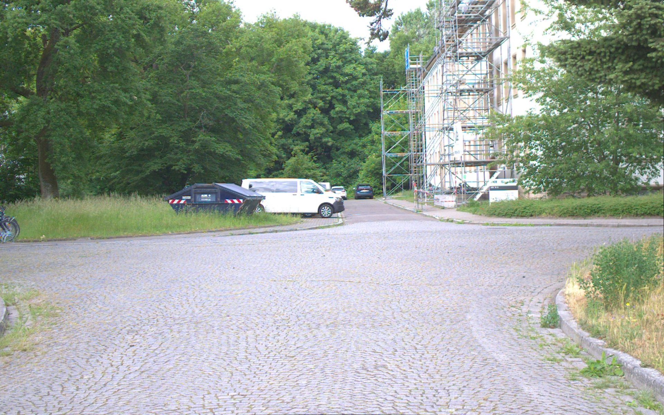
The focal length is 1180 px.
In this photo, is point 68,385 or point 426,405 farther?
point 68,385

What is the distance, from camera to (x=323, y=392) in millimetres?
9130

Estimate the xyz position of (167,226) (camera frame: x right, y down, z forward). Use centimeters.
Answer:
(-572, 82, 4181)

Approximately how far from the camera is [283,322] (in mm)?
13598

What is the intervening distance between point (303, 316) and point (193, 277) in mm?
6938

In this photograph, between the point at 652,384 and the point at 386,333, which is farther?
the point at 386,333

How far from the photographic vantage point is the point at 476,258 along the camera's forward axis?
23.9m

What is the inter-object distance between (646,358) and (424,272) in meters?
10.5

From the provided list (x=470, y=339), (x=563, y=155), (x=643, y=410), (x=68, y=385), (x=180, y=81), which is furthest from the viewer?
(x=180, y=81)

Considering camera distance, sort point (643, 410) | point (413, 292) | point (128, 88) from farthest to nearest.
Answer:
point (128, 88), point (413, 292), point (643, 410)

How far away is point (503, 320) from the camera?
1371 cm

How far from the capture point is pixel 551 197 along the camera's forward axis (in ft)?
156

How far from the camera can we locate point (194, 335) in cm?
1281

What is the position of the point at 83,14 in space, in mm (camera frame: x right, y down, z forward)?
(-11700, -8887, 56249)

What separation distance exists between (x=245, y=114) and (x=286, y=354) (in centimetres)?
6239

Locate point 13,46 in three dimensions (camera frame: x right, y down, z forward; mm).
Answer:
(-15165, -7464, 56795)

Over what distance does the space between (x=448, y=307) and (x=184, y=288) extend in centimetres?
515

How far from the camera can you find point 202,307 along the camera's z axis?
15641mm

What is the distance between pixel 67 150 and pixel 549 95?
23.6m

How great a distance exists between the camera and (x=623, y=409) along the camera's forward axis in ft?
27.5

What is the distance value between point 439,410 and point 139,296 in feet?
33.0

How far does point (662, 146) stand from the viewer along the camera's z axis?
44.5 metres
